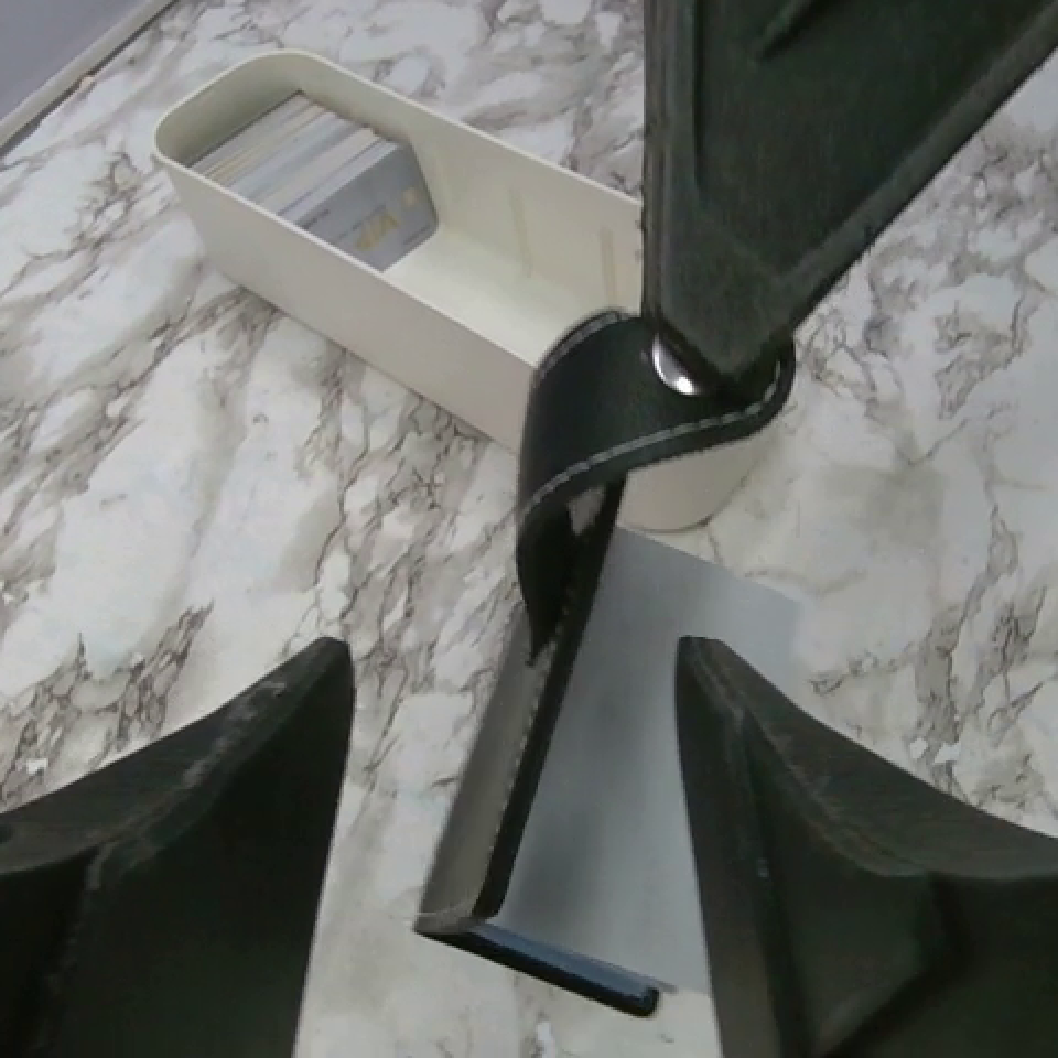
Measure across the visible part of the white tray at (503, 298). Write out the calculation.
True size ≈ 12.0 cm
Edges: (325, 335), (454, 122)
Apparent size = √((454 − 325)² + (335 − 122)²) = 249 px
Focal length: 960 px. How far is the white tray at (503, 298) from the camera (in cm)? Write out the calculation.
Depth = focal length × true size / apparent size = 960 × 12.0 / 249 = 46.3 cm
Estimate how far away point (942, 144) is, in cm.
10.2
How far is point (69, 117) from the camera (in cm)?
61.7
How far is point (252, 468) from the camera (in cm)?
45.3
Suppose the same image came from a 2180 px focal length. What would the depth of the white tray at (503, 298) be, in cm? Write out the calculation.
Depth = focal length × true size / apparent size = 2180 × 12.0 / 249 = 105.1 cm
